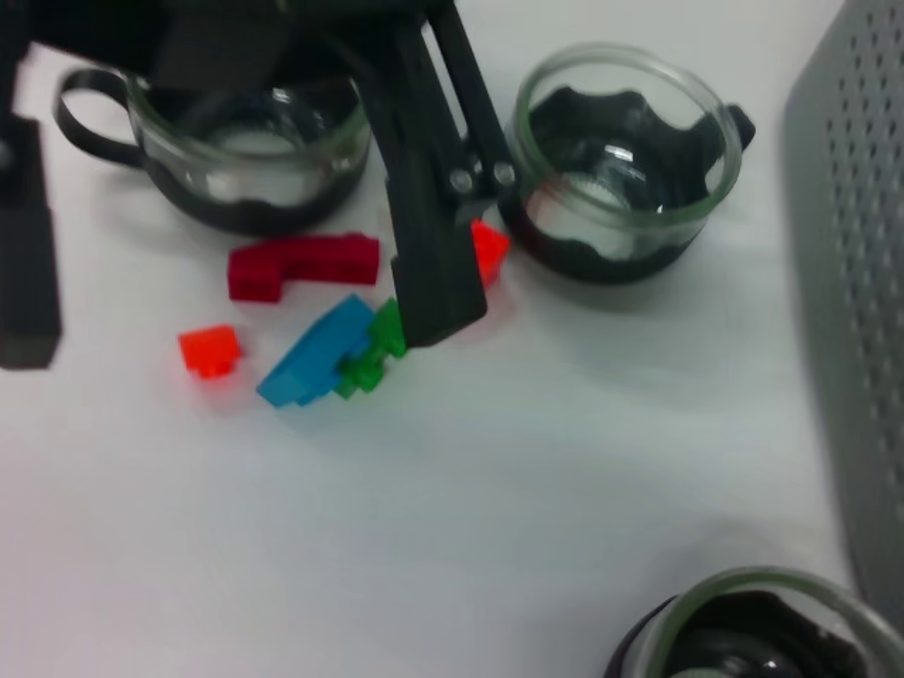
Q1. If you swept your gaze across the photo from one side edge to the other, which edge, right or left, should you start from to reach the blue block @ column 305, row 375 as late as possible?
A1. right

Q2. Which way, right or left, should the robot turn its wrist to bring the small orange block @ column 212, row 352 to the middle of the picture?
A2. left

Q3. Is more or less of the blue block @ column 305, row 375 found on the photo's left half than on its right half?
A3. more

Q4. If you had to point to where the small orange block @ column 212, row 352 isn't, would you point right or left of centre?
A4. right

